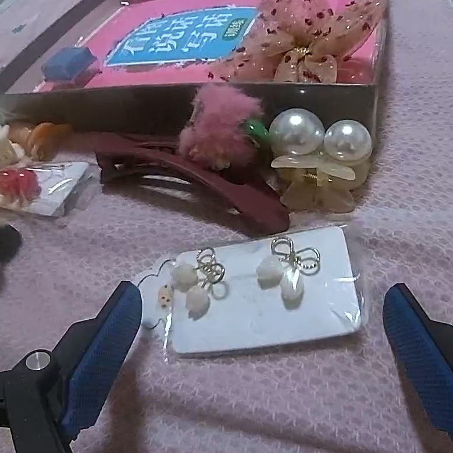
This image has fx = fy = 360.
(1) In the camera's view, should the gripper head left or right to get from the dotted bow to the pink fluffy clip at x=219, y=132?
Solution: Left.
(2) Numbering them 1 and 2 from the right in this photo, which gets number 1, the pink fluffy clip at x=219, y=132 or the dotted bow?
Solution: The dotted bow.
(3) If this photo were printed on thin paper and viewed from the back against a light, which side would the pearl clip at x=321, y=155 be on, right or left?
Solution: Left.
